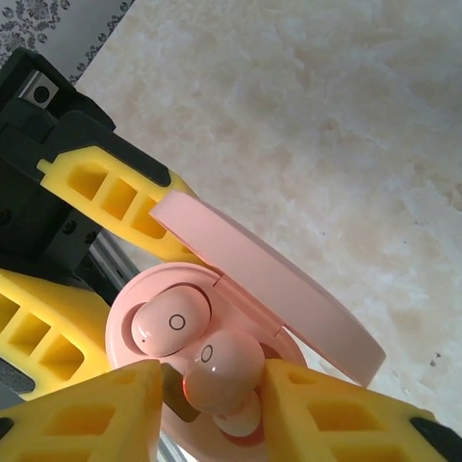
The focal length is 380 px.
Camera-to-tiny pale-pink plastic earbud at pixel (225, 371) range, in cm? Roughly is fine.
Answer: 8 cm
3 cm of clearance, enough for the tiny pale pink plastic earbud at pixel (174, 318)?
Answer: yep
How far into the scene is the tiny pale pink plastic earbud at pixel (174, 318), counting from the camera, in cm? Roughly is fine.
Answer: 10 cm
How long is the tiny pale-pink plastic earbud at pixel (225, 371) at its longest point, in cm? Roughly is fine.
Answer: 2 cm
